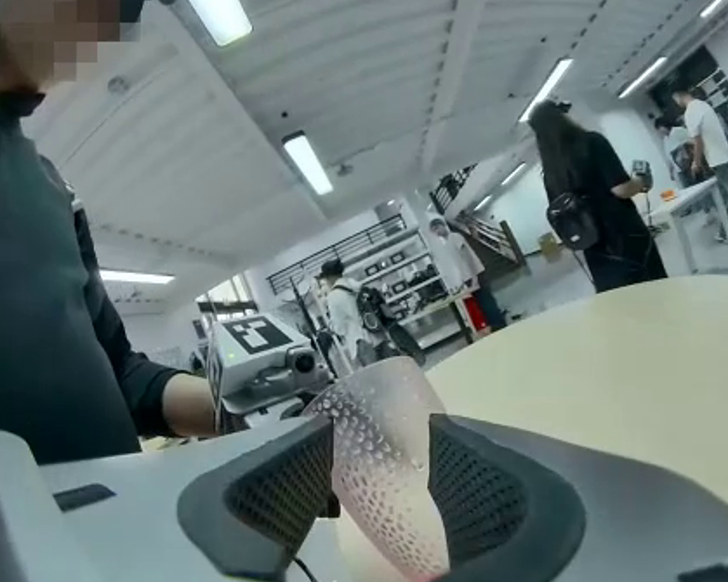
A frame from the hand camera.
[request] Checking: how far is point <603, 153> from my camera right now (feet)? Leave out the unit.
[reply] 2.8
[request] Checking: how far is point <219, 167> from my camera right now (feet)? Leave out the unit.
[reply] 7.9
[request] Checking: how far is point <291, 103> from my camera right now (feet)? Leave out the unit.
[reply] 7.1
